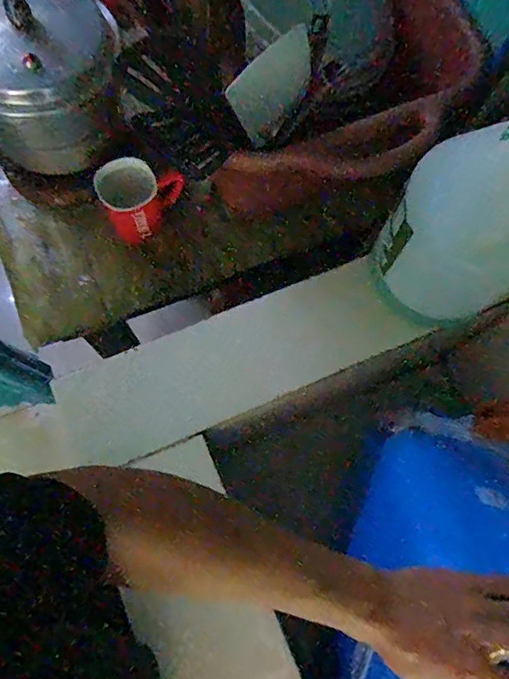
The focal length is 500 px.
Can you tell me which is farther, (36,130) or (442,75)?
(442,75)

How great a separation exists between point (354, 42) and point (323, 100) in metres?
0.079

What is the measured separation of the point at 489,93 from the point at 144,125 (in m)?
0.416

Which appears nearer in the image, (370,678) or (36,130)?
(370,678)

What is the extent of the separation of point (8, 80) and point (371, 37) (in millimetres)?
458

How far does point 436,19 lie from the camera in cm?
65.1

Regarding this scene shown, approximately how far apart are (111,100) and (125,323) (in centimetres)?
29.4

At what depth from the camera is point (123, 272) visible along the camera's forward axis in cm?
69.8

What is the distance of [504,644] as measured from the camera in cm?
33.8

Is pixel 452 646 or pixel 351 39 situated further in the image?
pixel 351 39

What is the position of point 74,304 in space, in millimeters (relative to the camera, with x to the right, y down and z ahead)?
(-254, -50, 703)

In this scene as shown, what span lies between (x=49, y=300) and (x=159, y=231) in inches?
7.30

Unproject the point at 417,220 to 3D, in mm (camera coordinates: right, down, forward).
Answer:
(152, -111, 464)

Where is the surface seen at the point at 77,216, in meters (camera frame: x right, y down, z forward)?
(-0.241, -0.167, 0.675)

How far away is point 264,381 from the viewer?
2.172 feet

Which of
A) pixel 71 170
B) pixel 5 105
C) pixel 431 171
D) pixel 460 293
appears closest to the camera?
pixel 431 171

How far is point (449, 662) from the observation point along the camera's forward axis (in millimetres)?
349

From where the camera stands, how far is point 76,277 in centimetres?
69.3

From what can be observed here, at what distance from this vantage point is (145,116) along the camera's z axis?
2.102ft

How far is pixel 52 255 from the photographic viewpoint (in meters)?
0.691

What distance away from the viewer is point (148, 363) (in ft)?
2.011

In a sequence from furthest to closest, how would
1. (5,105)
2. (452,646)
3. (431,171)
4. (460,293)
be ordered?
(5,105) > (460,293) > (431,171) > (452,646)

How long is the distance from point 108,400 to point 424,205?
1.360ft
